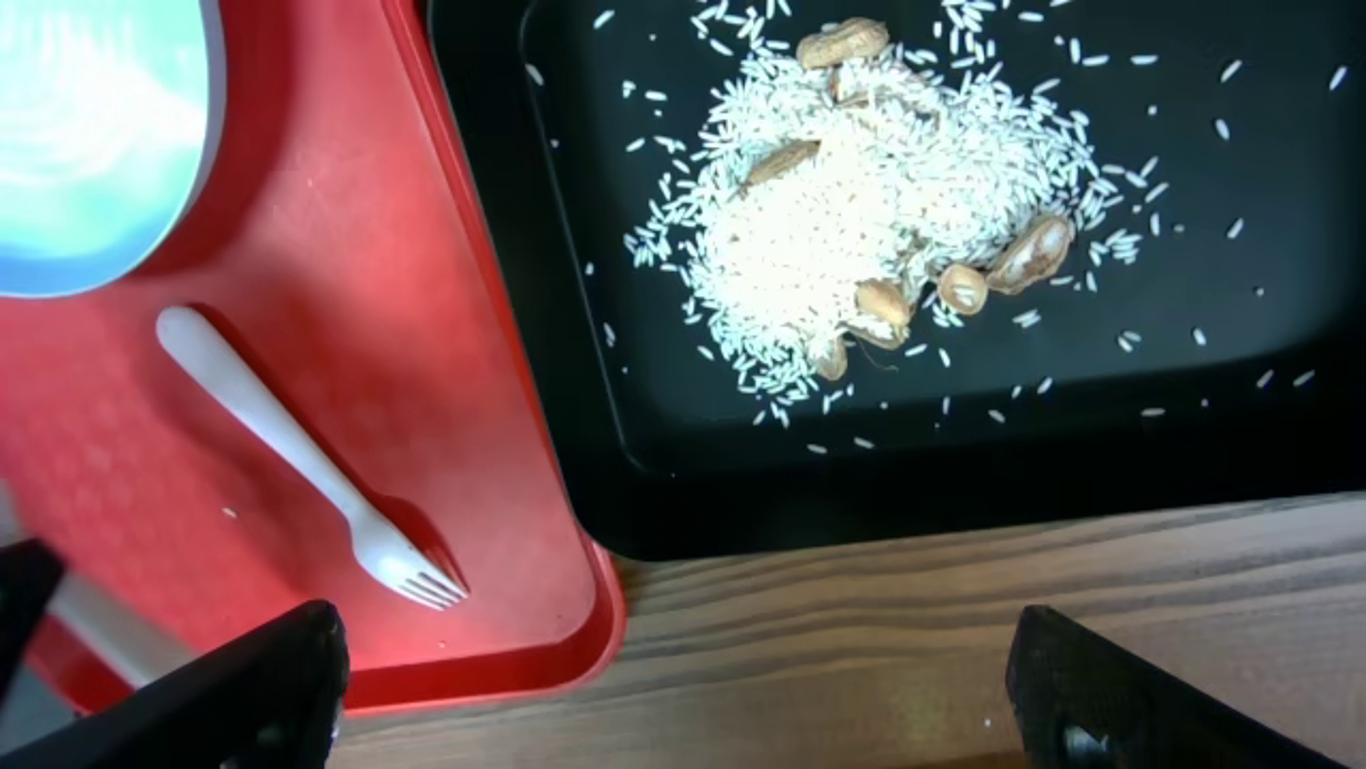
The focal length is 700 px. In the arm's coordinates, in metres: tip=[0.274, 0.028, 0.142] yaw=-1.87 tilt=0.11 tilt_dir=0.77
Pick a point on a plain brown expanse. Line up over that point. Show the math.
Plain brown expanse: pixel (814, 658)
Going straight down, the gripper lands at: (723, 325)
Gap right in the image ≈ 0.041 m
Gap up in the image ≈ -0.144 m
Image right, in the arm's axes = (cos(yaw), sin(yaw)) = (cos(-1.87), sin(-1.87)) = (-0.295, -0.956)
Image up, in the arm's axes = (-sin(yaw), cos(yaw)) = (0.956, -0.295)
Move = gap right × image right + gap up × image up = 0.041 × (-0.295, -0.956) + (-0.144) × (0.956, -0.295) = (-0.150, 0.003) m
New position = tip + move = (0.274, 0.028) + (-0.150, 0.003) = (0.124, 0.031) m
Length of the move = √((-0.150)² + 0.003²) = 0.150 m
Already lined up (within 0.02 m)? 0.150 ≥ 0.02, so no
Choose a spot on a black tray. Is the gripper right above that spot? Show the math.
Black tray: pixel (694, 483)
Going straight down, the gripper lands at: (723, 325)
Gap right in the image ≈ -0.009 m
Gap up in the image ≈ -0.062 m
Image right, in the arm's axes = (cos(yaw), sin(yaw)) = (cos(-1.87), sin(-1.87)) = (-0.295, -0.956)
Image up, in the arm's axes = (-sin(yaw), cos(yaw)) = (0.956, -0.295)
Move = gap right × image right + gap up × image up = -0.009 × (-0.295, -0.956) + (-0.062) × (0.956, -0.295) = (-0.057, 0.027) m
New position = tip + move = (0.274, 0.028) + (-0.057, 0.027) = (0.217, 0.055) m
Length of the move = √((-0.057)² + 0.027²) = 0.063 m
Lined up (within 0.02 m)? 0.063 ≥ 0.02, so no
